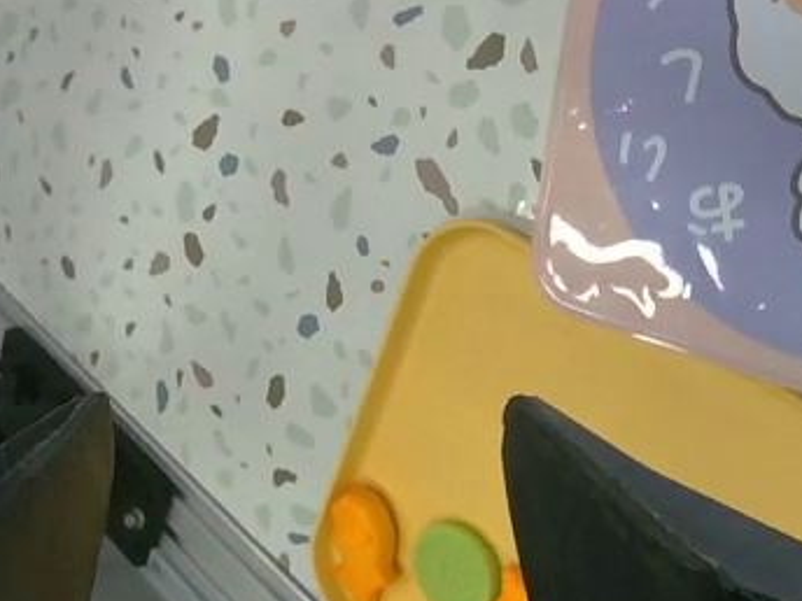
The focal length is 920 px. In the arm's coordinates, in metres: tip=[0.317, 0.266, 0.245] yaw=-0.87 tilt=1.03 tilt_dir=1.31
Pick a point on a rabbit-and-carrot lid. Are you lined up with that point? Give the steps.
Rabbit-and-carrot lid: at (796, 143)
Spot straight below the gripper: (703, 326)
Error right in the image ≈ 0.025 m
Error up in the image ≈ 0.052 m
Image right, in the arm's axes = (cos(yaw), sin(yaw)) = (cos(-0.87), sin(-0.87)) = (0.645, -0.764)
Image up, in the arm's axes = (-sin(yaw), cos(yaw)) = (0.764, 0.645)
Move = error right · image right + error up · image up = 0.025 · (0.645, -0.764) + 0.052 · (0.764, 0.645) = (0.056, 0.014) m
Target = tip + move = (0.317, 0.266) + (0.056, 0.014) = (0.373, 0.280) m
Length of the move = √(0.056² + 0.014²) = 0.058 m
Lined up (within 0.02 m)? 0.058 ≥ 0.02, so no
